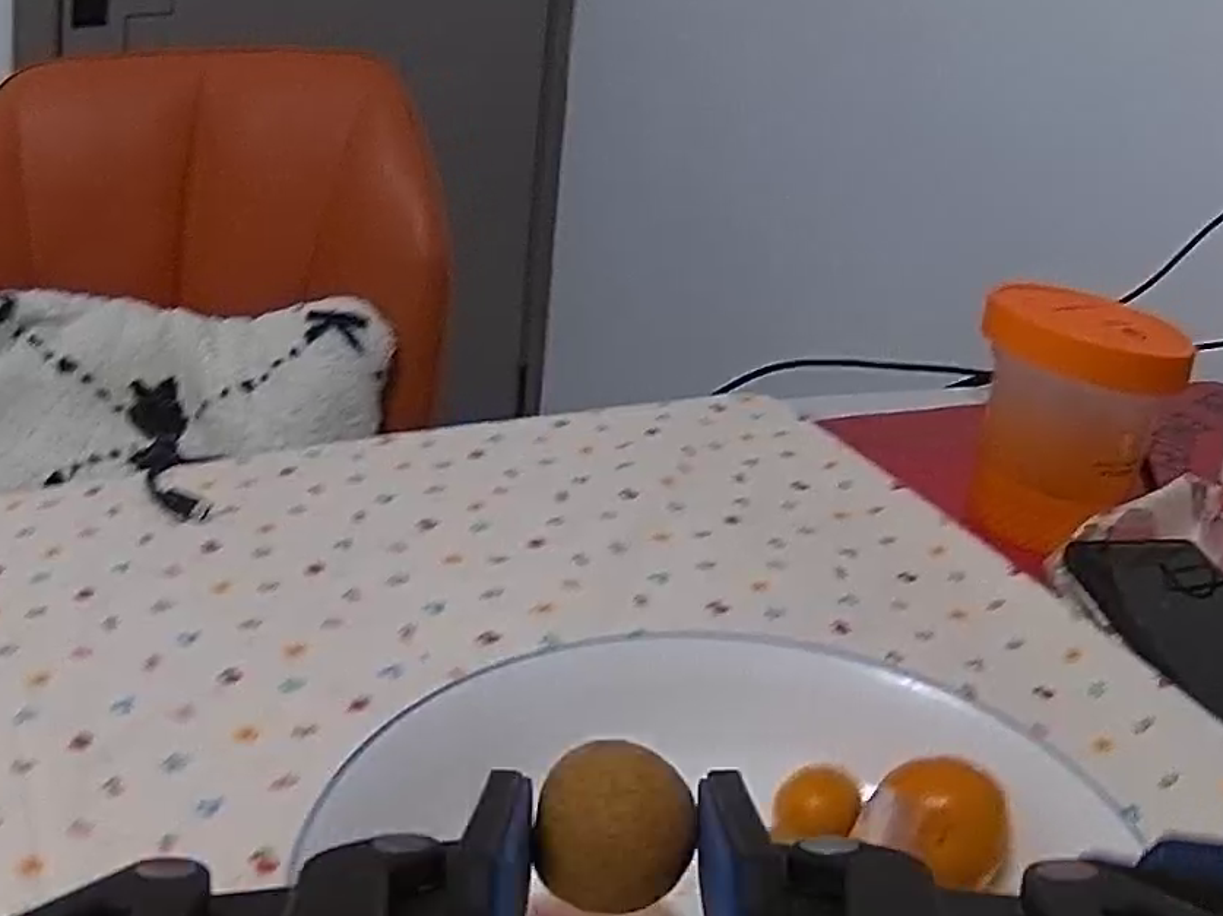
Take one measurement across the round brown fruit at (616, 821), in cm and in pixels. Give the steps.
Real size ≈ 2.5 cm
Edge pixels: (616, 739), (616, 915)
Size in the image = 915 - 739 = 176 px
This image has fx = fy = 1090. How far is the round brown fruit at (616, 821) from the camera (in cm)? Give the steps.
Distance from the camera = focal length × real size / size in the image = 1090 × 2.5 / 176 = 15.5 cm
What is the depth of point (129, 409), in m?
0.736
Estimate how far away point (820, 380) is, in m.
1.308
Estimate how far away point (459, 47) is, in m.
1.603
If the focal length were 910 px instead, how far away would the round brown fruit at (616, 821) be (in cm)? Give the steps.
Distance from the camera = focal length × real size / size in the image = 910 × 2.5 / 176 = 12.9 cm
